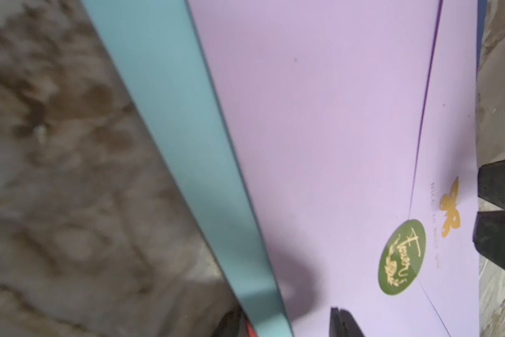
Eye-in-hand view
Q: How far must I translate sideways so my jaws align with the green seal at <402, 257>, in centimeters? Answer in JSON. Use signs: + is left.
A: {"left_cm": -4.8}
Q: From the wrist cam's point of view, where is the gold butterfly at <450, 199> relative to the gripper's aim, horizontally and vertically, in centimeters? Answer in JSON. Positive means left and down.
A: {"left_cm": -7.5, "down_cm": -0.7}
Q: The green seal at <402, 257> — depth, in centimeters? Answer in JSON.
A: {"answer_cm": 12.7}
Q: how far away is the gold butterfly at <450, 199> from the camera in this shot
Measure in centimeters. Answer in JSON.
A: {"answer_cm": 13.9}
